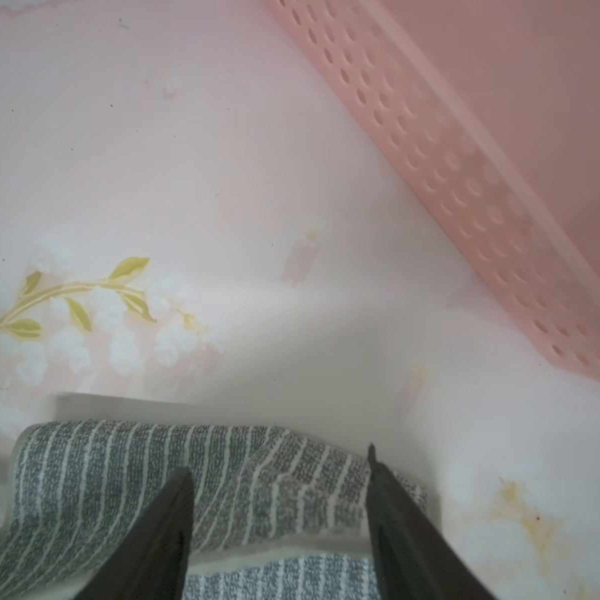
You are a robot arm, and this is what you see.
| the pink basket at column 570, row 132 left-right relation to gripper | right |
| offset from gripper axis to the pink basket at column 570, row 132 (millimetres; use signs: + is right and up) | 167, 80 |
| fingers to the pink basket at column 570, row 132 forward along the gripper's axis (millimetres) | 150 |
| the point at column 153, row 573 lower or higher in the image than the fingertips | lower |
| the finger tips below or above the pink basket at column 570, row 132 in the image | below |
